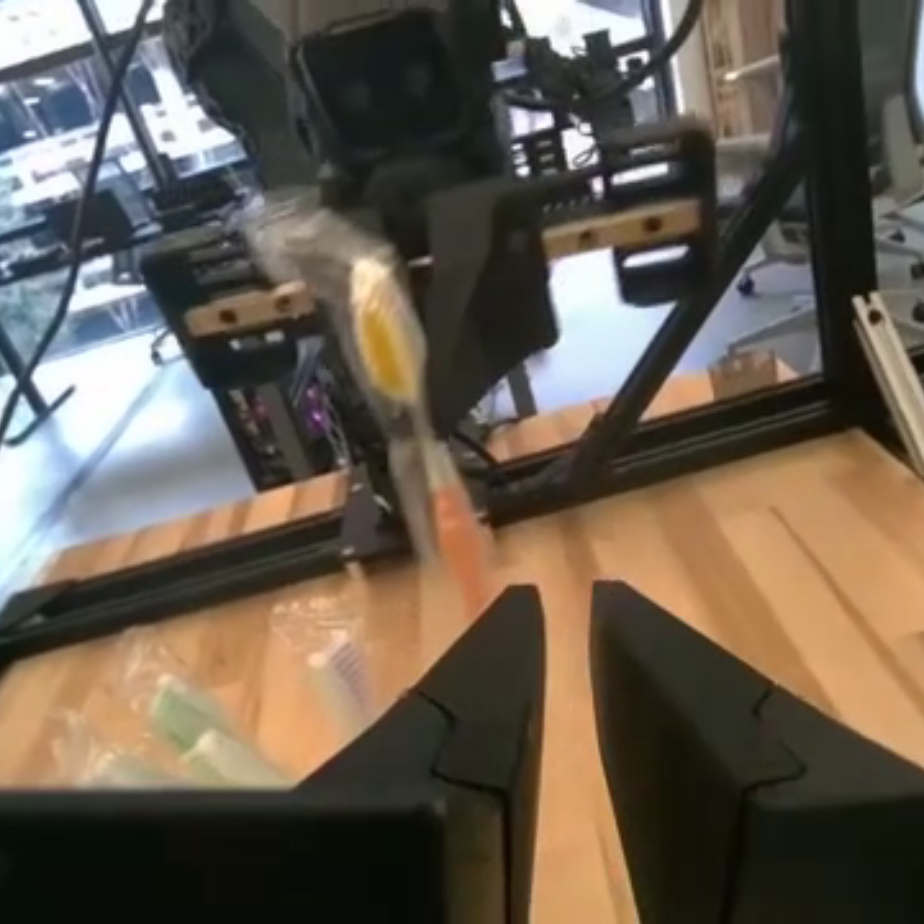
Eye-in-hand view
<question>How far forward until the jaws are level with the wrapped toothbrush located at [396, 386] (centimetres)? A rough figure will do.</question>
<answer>9 cm</answer>
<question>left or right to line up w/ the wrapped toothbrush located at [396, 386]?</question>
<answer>Left</answer>
